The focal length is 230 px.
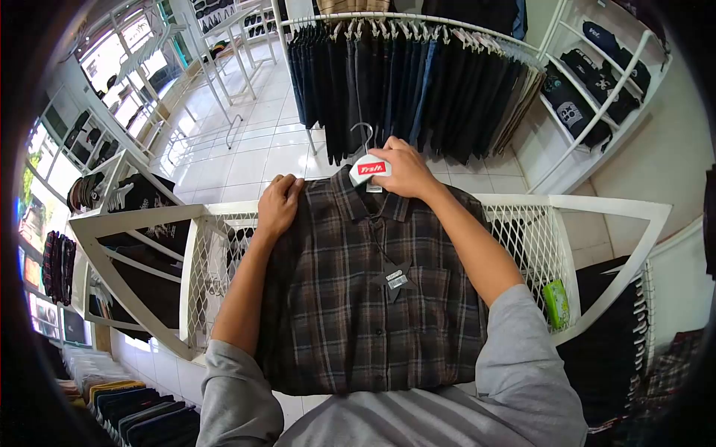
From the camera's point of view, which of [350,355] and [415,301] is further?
[415,301]

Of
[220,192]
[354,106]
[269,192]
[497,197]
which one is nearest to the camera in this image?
[269,192]

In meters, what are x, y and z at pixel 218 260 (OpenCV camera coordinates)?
(-0.343, 0.087, 0.427)

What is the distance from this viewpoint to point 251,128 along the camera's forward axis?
1.977 meters

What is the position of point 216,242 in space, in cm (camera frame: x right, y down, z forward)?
(-35.6, 4.7, 44.1)

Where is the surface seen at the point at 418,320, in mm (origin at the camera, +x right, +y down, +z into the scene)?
(86, 179, 384)

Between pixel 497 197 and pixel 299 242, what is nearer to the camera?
pixel 299 242

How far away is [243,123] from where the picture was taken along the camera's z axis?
6.516ft

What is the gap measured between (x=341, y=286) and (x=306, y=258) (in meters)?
0.083

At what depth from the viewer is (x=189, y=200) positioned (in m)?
1.641

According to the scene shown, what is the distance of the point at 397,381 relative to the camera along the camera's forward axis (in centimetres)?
33.8

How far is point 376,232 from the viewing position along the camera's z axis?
447mm

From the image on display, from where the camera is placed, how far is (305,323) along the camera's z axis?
1.218 feet

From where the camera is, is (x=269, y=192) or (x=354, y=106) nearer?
(x=269, y=192)

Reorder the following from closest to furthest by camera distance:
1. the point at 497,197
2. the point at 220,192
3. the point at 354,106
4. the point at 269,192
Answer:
the point at 269,192 < the point at 497,197 < the point at 354,106 < the point at 220,192

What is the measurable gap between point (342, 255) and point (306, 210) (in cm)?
11.2

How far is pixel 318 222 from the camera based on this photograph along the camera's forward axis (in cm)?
43.5

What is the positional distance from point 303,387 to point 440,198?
0.412m

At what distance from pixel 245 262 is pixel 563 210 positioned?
0.757 meters

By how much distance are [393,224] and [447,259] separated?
129 mm

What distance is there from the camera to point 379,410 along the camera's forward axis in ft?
0.828

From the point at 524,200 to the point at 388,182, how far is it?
0.373 meters

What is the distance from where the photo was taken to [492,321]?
0.970 feet
